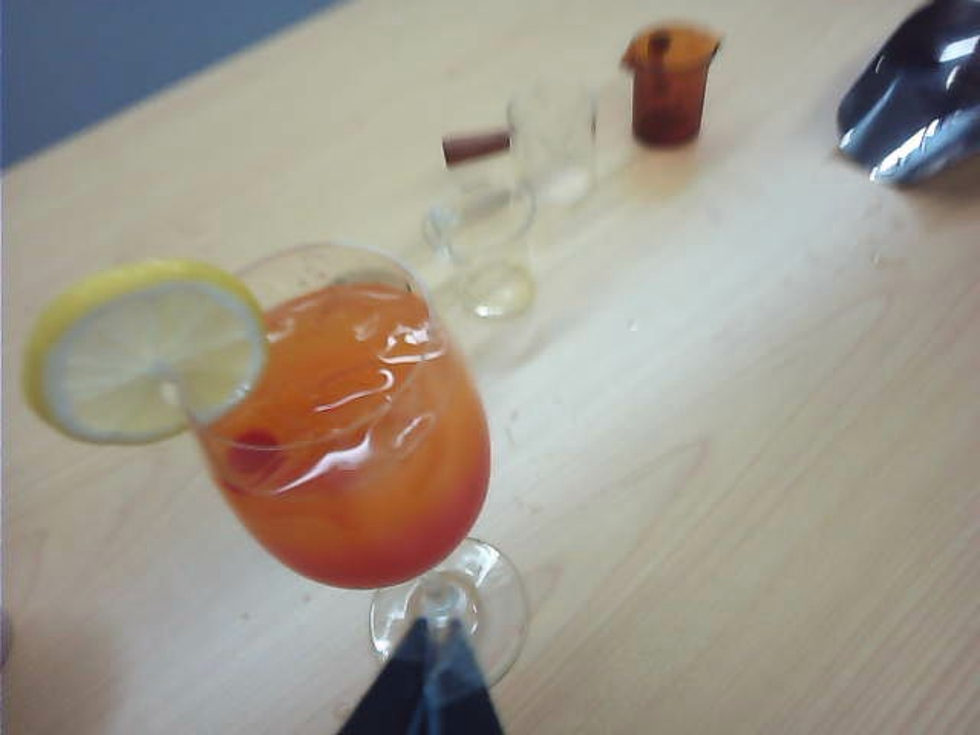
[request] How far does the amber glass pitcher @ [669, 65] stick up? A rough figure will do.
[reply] 0.06 m
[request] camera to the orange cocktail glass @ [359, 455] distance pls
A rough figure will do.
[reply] 0.16 m
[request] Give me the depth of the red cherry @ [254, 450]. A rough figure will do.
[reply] 0.17 m
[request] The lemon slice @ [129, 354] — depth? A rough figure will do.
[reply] 0.16 m
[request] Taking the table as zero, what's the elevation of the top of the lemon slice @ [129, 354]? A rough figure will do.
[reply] 0.23 m
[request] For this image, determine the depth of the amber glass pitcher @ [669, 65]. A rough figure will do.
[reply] 0.46 m
